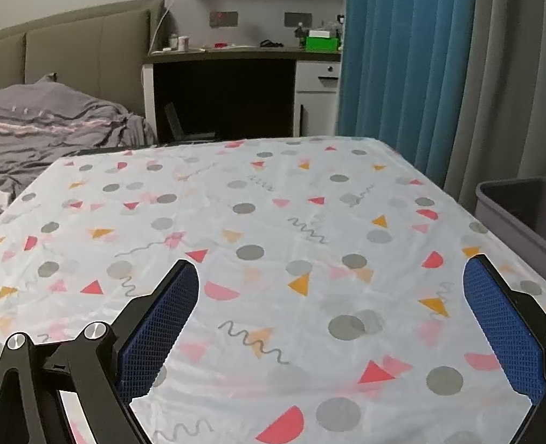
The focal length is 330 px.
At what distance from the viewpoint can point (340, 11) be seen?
1706 mm

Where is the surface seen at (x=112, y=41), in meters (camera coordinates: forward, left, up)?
(1.428, 0.915, 0.907)

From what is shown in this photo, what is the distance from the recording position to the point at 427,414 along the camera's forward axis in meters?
0.20

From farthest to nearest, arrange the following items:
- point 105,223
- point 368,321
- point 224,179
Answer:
point 224,179, point 105,223, point 368,321

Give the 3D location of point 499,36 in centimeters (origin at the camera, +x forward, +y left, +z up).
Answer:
(42.8, -41.4, 33.6)

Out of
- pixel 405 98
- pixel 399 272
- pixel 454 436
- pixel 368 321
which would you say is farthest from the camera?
pixel 405 98

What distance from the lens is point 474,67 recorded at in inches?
20.91

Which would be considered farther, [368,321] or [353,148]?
[353,148]

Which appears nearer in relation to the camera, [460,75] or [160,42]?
[460,75]

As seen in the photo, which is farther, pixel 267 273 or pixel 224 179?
pixel 224 179

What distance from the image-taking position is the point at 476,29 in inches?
19.51

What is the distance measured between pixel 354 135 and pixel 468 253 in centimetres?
103.7

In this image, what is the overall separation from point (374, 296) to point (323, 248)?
96 millimetres

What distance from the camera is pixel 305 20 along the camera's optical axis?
5.675 feet

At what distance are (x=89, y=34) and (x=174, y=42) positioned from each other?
526 millimetres

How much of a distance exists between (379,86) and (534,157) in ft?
2.24

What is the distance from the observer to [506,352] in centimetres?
6.9

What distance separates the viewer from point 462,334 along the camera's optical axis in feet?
0.85

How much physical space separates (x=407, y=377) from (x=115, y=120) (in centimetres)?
151.3

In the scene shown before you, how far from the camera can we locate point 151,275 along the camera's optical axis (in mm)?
346

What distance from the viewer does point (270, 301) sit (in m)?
0.32

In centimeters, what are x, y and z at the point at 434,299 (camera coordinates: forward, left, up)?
(30.3, -16.2, -8.5)

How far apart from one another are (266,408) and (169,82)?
1658 mm
